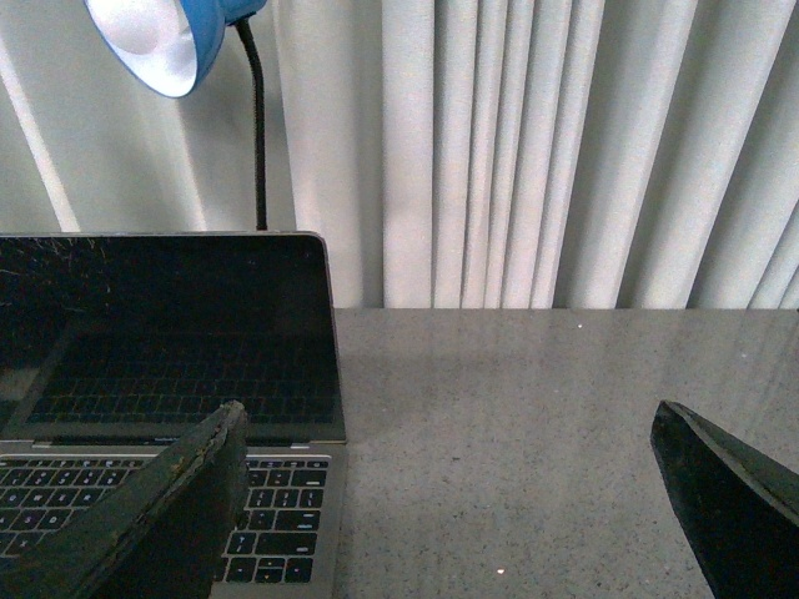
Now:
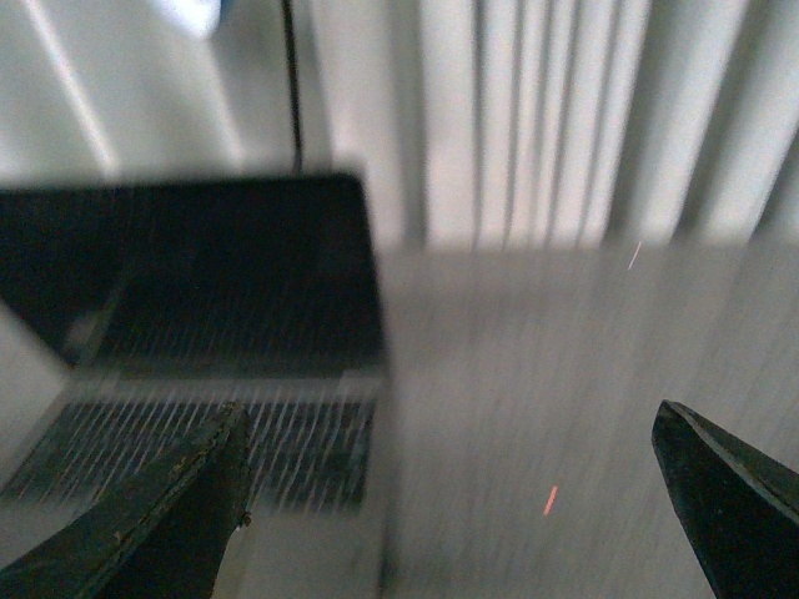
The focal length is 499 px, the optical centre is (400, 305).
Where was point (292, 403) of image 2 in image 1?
hidden
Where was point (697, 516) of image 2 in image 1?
on the gripper
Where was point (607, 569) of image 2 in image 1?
out of view
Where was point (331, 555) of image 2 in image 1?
out of view
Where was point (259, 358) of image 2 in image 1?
hidden
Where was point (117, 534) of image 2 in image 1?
on the gripper
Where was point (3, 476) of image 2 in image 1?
out of view
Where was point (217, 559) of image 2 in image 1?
on the gripper
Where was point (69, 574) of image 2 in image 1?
on the gripper
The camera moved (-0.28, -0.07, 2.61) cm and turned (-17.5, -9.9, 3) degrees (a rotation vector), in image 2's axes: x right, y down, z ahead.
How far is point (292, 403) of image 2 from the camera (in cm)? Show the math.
Match in image 1: hidden, so can't triangulate
Depth by eye ≈ 38.0 cm
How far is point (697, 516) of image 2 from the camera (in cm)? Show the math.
Match in image 1: it moves with the camera, so can't triangulate
Depth by eye ≈ 8.5 cm
